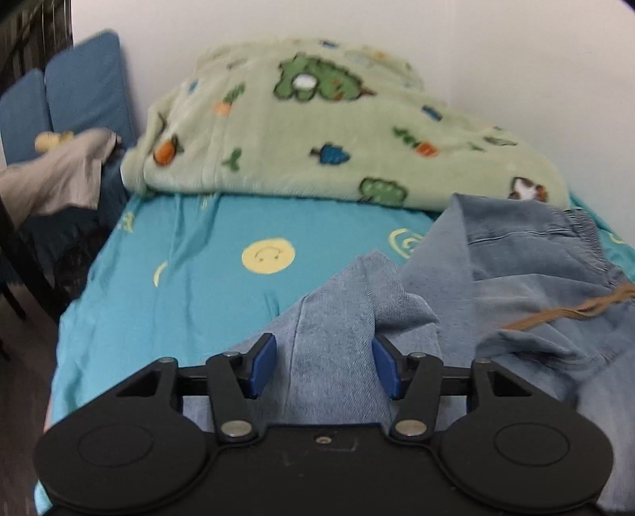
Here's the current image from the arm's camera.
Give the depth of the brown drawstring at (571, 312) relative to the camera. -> approximately 21.5 cm
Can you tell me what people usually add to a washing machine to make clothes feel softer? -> Fabric softener.
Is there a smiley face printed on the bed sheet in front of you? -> Yes, a yellow one.
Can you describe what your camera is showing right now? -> My gripper is over a bed with a blue sheet, where a light blue denim garment lies in front of a folded pale green blanket, with a blue chair off to the left.
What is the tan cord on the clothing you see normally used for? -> Tightening the waist.
